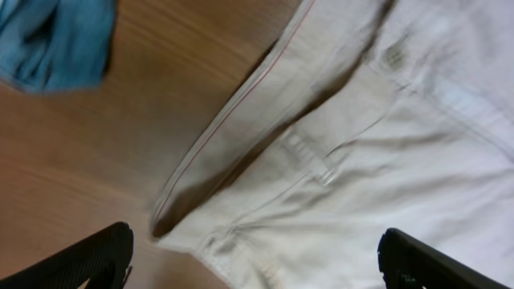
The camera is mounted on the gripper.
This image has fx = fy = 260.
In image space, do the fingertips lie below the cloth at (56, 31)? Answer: Yes.
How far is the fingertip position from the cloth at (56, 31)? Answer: I estimate 17.5 cm.
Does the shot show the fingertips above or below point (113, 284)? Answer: In the shot, the fingertips are above point (113, 284).
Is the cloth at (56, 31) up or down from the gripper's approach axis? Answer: Move the gripper up.
